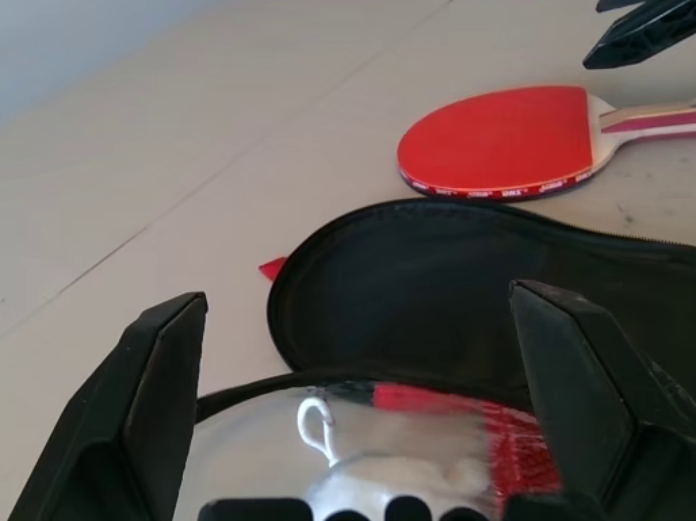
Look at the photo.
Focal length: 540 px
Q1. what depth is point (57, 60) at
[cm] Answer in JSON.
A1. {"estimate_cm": 84.4}

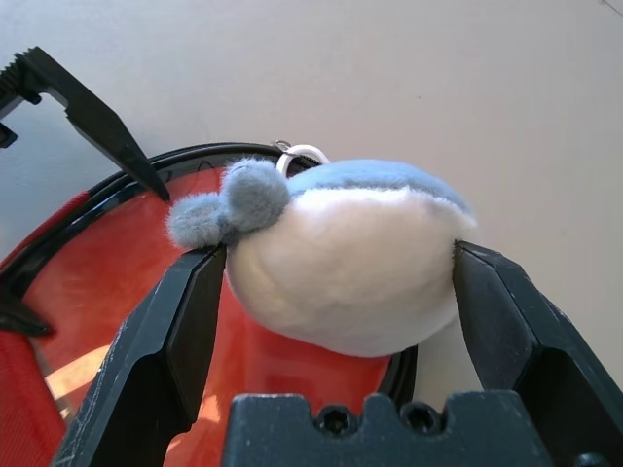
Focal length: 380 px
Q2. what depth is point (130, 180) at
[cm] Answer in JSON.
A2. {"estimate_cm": 19.3}

